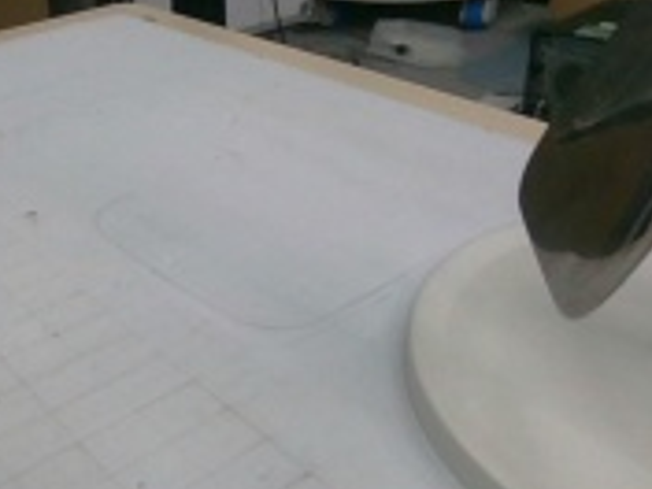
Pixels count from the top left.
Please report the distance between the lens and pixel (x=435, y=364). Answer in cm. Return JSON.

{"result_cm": 27.6}

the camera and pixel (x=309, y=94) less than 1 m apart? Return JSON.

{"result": true}

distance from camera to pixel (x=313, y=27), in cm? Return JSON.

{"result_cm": 294.9}

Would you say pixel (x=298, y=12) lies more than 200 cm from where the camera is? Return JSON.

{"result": true}

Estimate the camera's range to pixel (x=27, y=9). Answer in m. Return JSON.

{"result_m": 1.945}

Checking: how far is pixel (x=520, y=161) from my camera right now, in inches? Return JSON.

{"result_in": 17.5}

